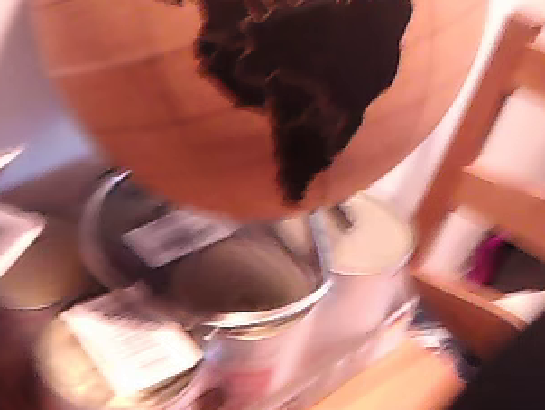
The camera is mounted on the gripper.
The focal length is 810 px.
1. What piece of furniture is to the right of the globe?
A wooden chair is to the right of the globe.
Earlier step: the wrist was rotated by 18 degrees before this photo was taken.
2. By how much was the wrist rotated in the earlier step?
The wrist was rotated by 18 degrees.
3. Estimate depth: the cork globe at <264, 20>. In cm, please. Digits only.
37.5
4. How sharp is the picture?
Blurry, with motion blur.
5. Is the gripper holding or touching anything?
No gripper can be made out clearly, so it's not possible to tell whether it is holding anything.
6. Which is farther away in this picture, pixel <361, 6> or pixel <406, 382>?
pixel <406, 382>
